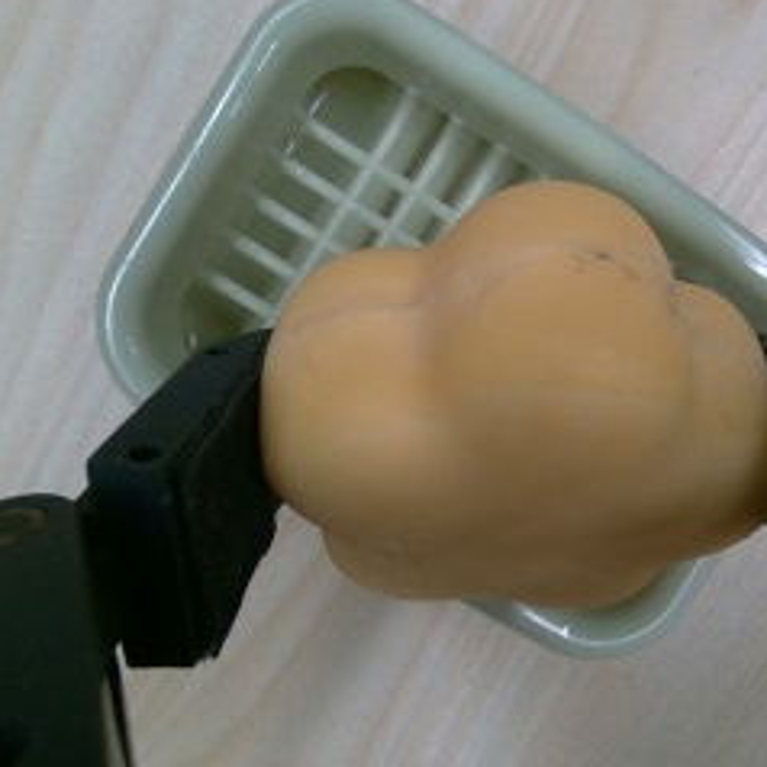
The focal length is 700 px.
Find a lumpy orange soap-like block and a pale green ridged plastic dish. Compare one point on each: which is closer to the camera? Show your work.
Lumpy orange soap-like block: at (523, 410), depth ≈ 7.0 cm
Pale green ridged plastic dish: at (372, 124), depth ≈ 13.4 cm
Comparison: 7.0 < 13.4
Closer to the camera: lumpy orange soap-like block
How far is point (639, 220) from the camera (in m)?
0.080
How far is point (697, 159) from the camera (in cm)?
15.5
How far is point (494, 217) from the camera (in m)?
0.077
